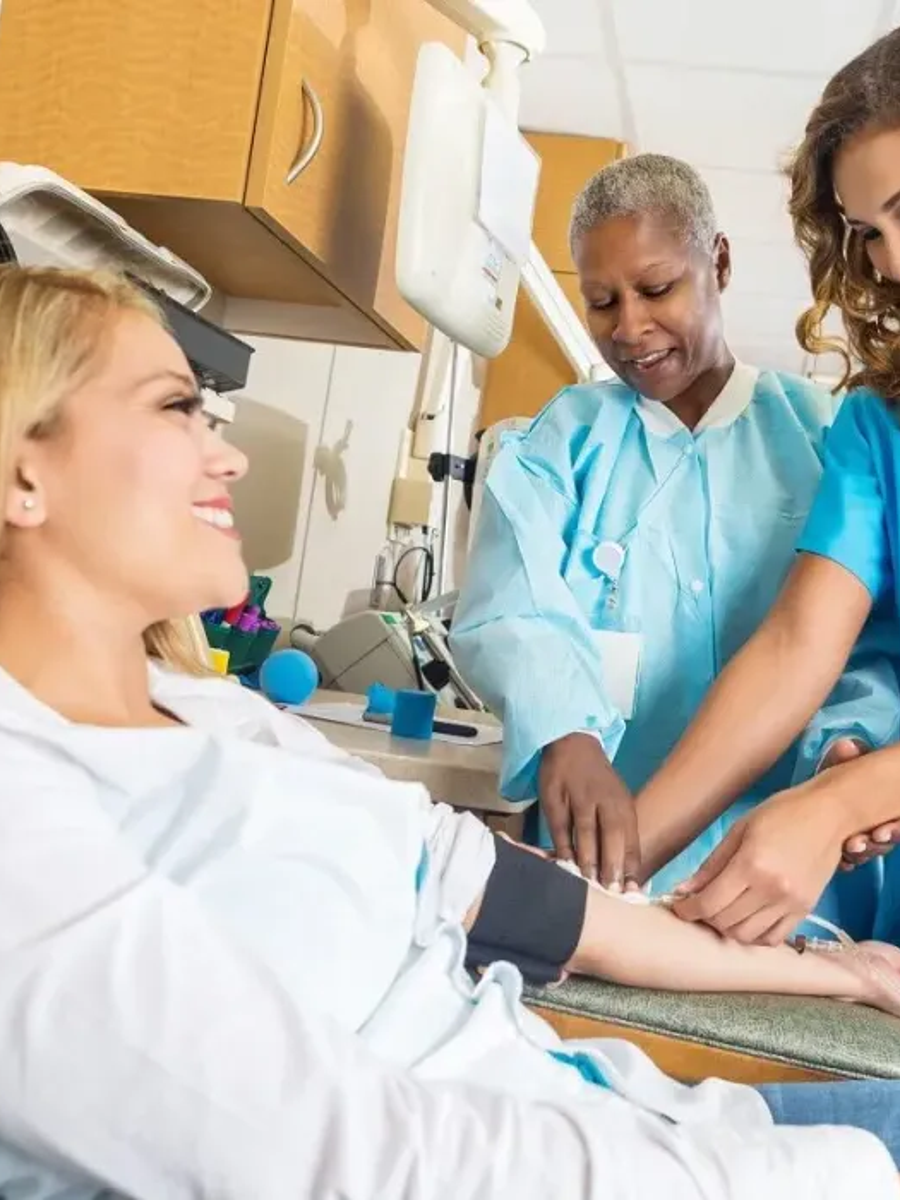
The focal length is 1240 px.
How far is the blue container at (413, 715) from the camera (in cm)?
172.6
